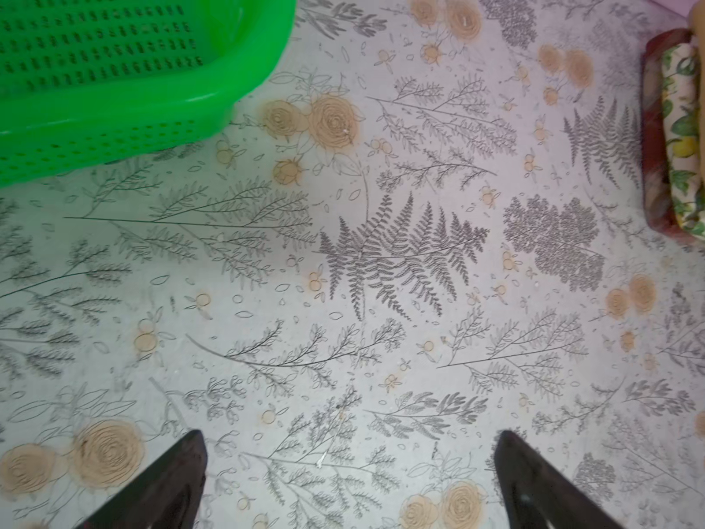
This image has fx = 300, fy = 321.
Tell me if the red-brown plaid skirt seen at (652, 137) is nearer to the camera than 6.7 in.
A. No
B. Yes
Answer: A
Need depth of the lemon-print skirt seen at (679, 151) from the camera.
A. 2.4 in
B. 12.0 in
C. 4.2 in
D. 7.1 in
Answer: B
What distance is there between the point at (599, 353) and the point at (172, 297)?
A. 5.6 in
B. 7.8 in
C. 11.0 in
D. 15.4 in
Answer: D
